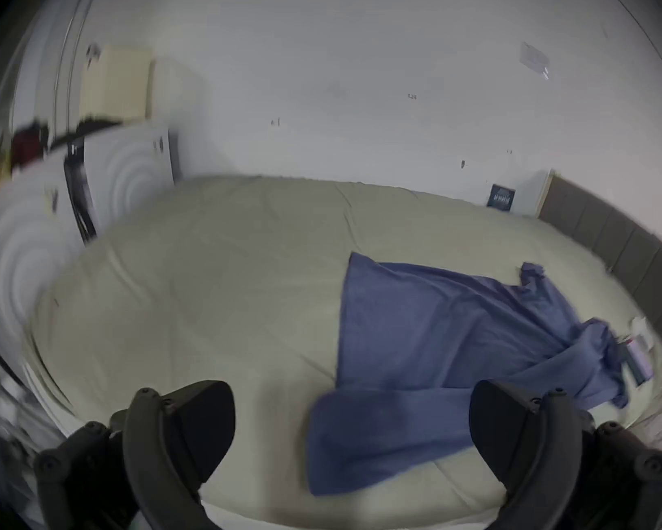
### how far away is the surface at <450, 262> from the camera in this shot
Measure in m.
0.519 metres.

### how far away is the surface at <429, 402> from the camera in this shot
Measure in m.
0.240 metres.

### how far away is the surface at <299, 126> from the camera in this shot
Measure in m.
1.009 metres.

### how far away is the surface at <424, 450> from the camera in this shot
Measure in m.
0.189 metres.

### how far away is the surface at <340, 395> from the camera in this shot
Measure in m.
0.259 metres.

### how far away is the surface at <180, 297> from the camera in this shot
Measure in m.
0.415 metres.

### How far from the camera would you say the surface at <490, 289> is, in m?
0.405 metres.

